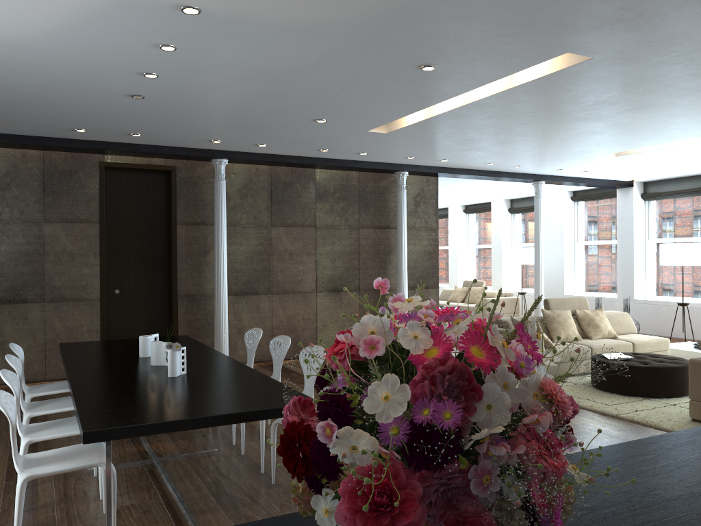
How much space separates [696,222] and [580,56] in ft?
26.6

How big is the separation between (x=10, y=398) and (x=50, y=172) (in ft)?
16.9

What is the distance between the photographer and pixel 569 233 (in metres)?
13.7

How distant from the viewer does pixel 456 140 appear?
7.62 metres

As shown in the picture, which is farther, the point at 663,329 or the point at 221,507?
the point at 663,329

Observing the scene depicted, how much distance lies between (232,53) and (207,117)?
6.78 feet

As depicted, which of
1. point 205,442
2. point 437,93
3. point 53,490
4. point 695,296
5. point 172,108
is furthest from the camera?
point 695,296

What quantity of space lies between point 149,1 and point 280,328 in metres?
6.11

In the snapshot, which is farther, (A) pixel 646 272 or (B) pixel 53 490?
(A) pixel 646 272

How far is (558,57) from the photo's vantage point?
482 cm

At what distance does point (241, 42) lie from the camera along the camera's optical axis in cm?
414

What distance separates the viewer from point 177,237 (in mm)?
8356

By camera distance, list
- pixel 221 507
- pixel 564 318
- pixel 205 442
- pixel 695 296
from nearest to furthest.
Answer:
1. pixel 221 507
2. pixel 205 442
3. pixel 564 318
4. pixel 695 296

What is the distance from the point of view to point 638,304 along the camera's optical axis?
11.9 m

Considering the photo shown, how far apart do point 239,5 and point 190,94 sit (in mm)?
2066

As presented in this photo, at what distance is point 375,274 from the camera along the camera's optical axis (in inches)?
386

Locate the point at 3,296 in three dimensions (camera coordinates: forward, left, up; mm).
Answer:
(7406, 4230, -405)

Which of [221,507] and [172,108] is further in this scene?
[172,108]

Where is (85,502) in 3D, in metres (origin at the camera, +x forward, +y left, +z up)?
(3.81, 1.67, -1.50)

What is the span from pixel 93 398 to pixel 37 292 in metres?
4.81

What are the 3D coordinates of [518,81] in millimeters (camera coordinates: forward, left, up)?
(5223, -1446, 1564)

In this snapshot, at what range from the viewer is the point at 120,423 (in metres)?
2.93

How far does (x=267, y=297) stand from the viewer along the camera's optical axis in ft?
29.4
